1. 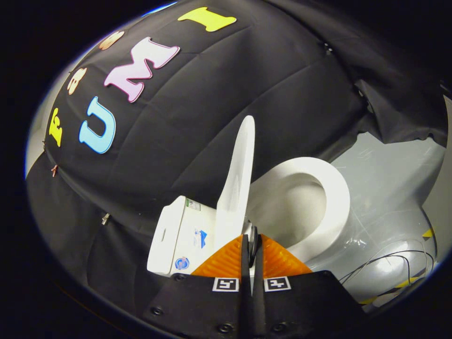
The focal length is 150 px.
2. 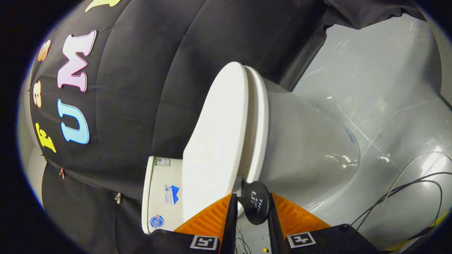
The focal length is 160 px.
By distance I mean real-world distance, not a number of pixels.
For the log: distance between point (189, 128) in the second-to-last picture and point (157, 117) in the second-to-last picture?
18.4 cm
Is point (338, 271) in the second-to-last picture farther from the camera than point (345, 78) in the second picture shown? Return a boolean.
false
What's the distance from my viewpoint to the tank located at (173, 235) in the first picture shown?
44.9 cm
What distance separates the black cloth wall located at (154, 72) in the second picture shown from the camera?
64.1 cm
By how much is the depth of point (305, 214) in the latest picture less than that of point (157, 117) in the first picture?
56.3 cm
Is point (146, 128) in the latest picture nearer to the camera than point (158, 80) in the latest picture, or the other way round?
point (158, 80) in the latest picture
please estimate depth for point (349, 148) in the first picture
88.9 cm
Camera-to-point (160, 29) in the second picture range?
50.6 cm
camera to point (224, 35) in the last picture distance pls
60.8 cm
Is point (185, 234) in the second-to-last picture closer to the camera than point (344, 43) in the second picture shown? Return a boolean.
true
